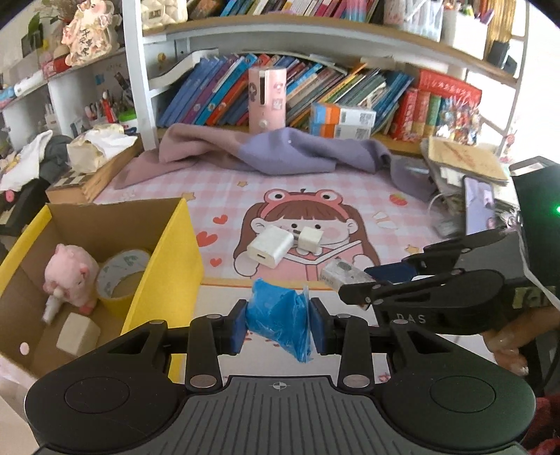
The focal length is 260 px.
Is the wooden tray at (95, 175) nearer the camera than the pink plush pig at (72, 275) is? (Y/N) N
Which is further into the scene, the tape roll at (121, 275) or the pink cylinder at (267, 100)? the pink cylinder
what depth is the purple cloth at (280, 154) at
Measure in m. 0.482 metres
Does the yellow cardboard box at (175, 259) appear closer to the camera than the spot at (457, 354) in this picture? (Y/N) N
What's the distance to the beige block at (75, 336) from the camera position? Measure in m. 0.215 metres
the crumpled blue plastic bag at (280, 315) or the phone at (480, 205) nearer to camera the crumpled blue plastic bag
